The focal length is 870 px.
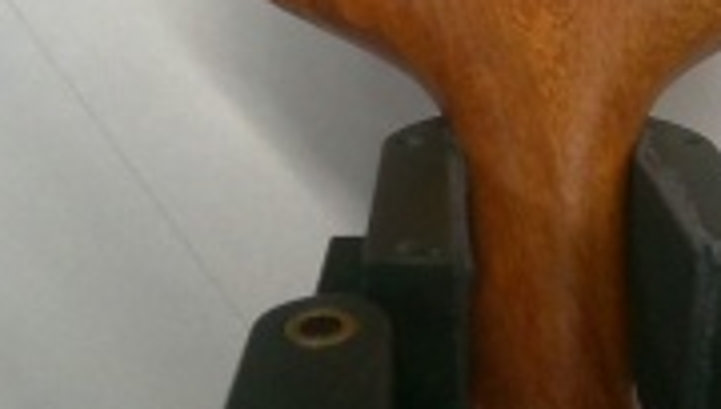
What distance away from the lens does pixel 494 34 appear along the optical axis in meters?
0.080

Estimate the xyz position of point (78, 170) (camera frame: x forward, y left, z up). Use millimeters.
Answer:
(161, 49, 6)

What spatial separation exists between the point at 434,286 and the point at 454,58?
2.3 cm

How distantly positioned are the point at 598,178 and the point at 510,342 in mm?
18

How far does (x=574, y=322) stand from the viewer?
8.4 centimetres

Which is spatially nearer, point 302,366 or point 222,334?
point 302,366

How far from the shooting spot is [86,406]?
152 mm

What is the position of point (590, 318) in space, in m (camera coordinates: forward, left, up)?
(0.084, -0.023, -0.011)

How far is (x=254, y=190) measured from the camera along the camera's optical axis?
0.153 m

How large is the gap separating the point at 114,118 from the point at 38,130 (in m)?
0.014

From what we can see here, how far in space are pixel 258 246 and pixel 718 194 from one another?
88 mm

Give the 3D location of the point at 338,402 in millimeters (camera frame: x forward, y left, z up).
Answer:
(63, 1, -14)

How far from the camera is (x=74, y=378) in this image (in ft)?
0.504

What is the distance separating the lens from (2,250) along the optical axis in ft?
0.528

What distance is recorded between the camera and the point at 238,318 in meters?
0.149

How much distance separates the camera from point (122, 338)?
0.502ft

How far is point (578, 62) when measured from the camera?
79 mm

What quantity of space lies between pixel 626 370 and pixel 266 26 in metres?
0.098

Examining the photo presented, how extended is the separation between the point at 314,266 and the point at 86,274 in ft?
0.132

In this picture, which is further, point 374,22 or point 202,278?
point 202,278

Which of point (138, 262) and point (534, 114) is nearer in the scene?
point (534, 114)
